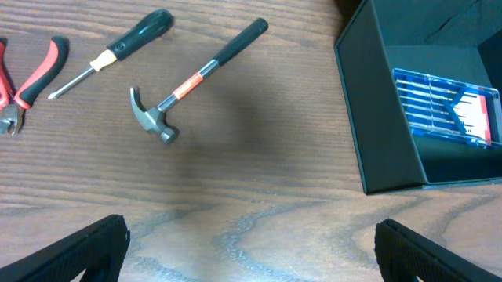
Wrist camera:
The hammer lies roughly 7.3 in from the fingertips.
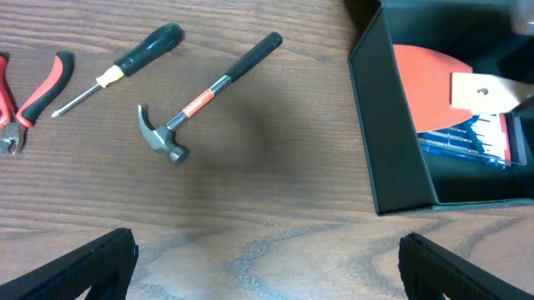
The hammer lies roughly 7.4 in from the fingertips.
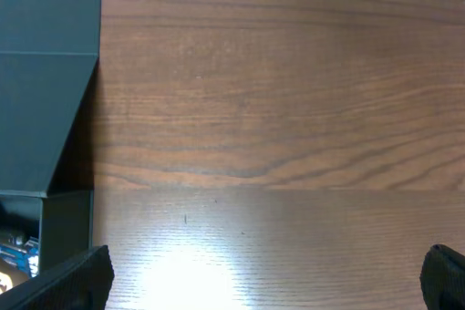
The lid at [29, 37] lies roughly 17.2 in from the fingertips.
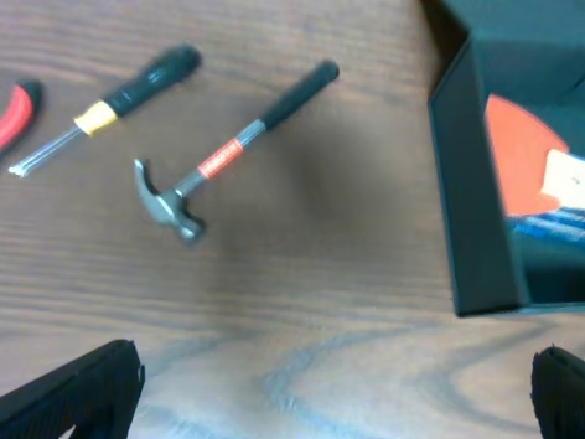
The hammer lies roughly 8.3 in from the fingertips.
